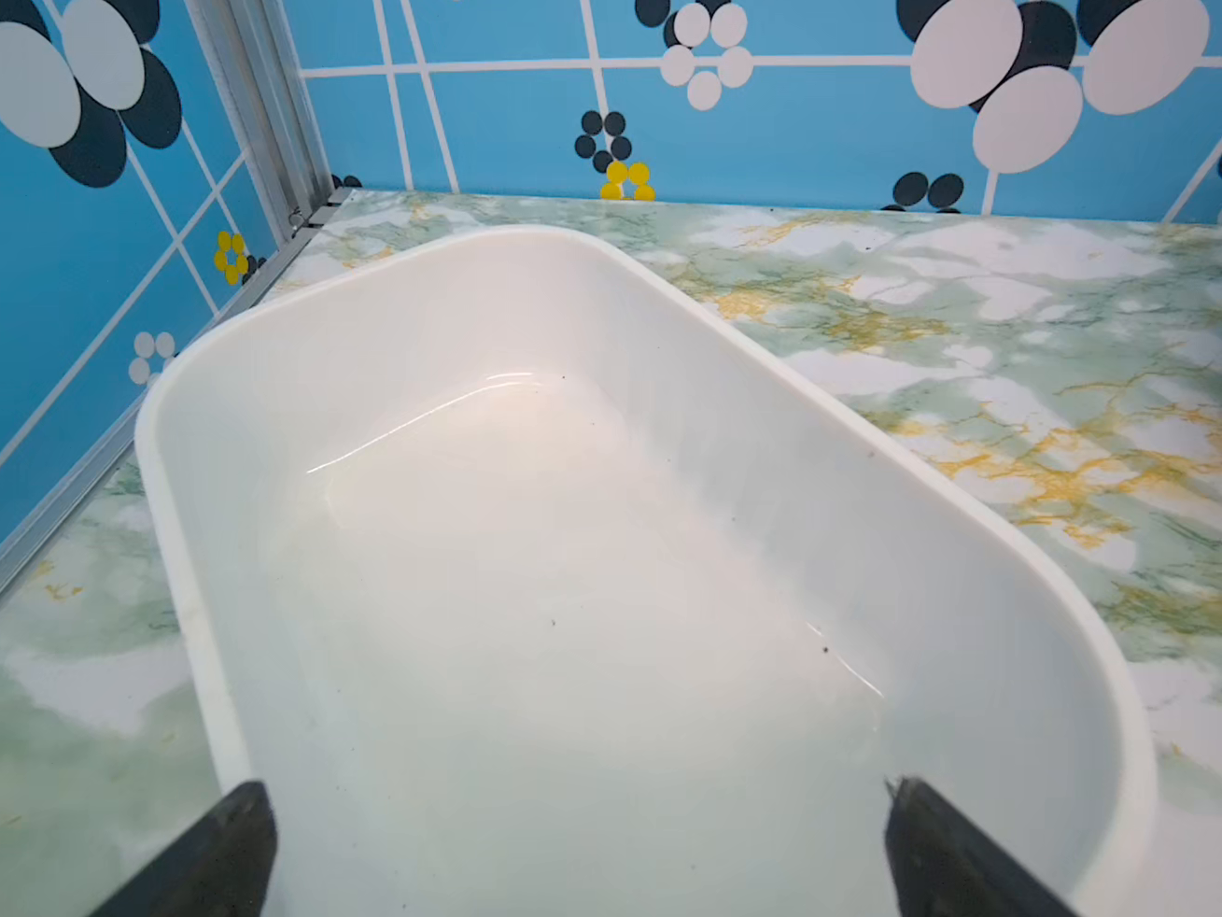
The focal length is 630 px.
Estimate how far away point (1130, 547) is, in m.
0.21
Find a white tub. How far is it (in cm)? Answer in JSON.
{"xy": [589, 607], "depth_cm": 21.0}
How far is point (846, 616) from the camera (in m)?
0.20
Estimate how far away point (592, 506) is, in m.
0.24
